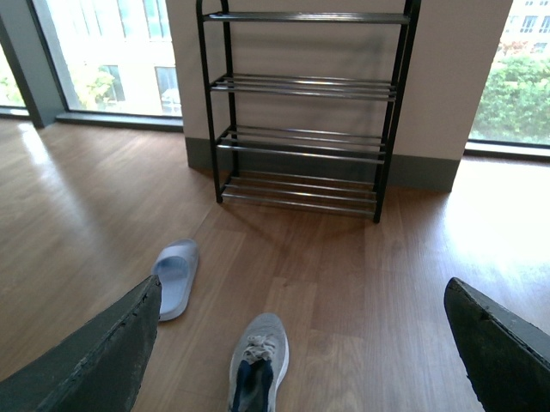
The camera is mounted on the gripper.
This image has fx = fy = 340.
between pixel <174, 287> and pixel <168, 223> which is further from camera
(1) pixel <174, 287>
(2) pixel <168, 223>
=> 2
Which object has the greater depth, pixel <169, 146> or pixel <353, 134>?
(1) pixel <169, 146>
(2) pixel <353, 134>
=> 1
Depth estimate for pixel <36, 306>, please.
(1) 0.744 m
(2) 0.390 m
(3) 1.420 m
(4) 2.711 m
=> 1
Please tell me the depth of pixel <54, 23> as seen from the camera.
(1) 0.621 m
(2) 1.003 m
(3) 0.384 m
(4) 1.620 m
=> 4
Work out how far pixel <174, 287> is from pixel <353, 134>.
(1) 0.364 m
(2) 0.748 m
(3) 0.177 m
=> 2
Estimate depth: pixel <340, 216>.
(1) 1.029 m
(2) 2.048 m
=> 1
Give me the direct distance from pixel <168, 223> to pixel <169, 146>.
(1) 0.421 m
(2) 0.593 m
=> 2
